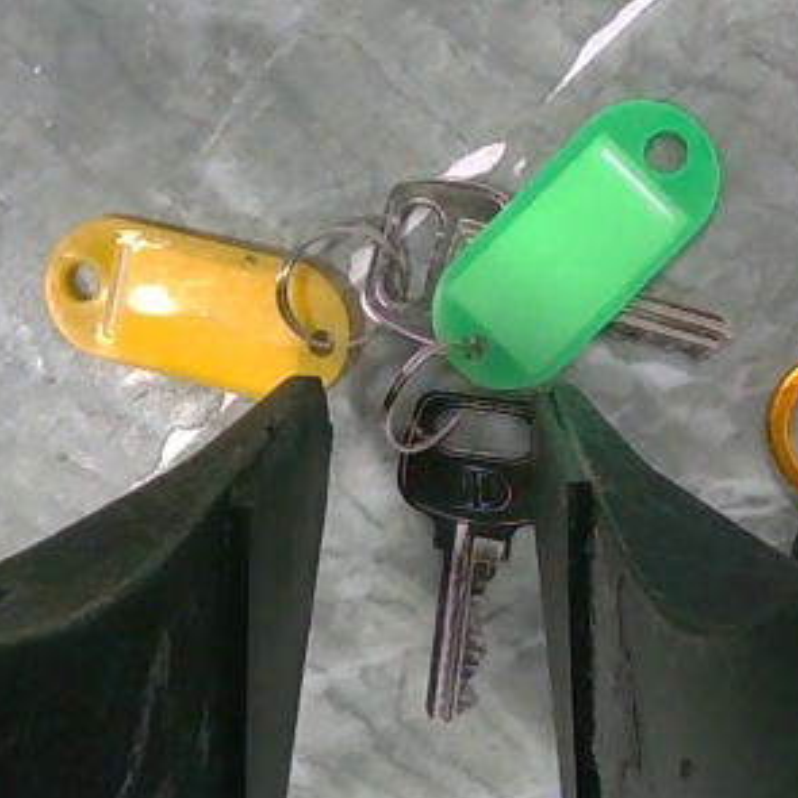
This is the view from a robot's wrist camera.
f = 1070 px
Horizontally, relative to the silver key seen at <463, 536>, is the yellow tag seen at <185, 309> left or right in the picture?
left
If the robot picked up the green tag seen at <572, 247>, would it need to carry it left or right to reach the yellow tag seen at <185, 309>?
left
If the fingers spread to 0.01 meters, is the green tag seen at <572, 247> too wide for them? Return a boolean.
true
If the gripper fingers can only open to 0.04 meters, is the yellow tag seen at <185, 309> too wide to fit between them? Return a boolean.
false
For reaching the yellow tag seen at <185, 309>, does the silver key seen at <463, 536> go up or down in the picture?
up
